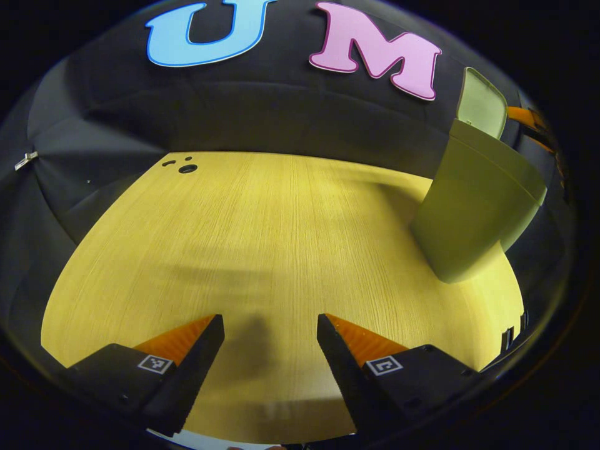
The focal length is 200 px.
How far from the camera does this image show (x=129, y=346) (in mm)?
130

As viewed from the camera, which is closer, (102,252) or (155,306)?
(155,306)

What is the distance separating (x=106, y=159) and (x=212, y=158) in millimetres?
359

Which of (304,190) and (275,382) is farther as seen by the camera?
(304,190)

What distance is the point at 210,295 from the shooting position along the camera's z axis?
0.225 meters

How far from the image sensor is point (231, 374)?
15.0cm

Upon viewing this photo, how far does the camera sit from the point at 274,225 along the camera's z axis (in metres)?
0.347

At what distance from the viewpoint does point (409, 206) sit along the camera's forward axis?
474 millimetres

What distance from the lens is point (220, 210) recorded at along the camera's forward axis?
0.357 metres

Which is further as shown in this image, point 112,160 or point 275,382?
point 112,160

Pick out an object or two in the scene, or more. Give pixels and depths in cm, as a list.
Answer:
- wooden table (256, 237): 31.8 cm

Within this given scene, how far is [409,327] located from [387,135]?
529mm

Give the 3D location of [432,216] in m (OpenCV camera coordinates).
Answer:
(0.259, -0.020, 0.326)

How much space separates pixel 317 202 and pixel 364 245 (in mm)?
144

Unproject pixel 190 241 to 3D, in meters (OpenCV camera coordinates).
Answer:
(-0.175, 0.030, 0.286)

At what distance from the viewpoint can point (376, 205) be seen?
1.470 ft

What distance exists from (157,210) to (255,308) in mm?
297

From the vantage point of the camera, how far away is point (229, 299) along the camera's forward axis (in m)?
0.227
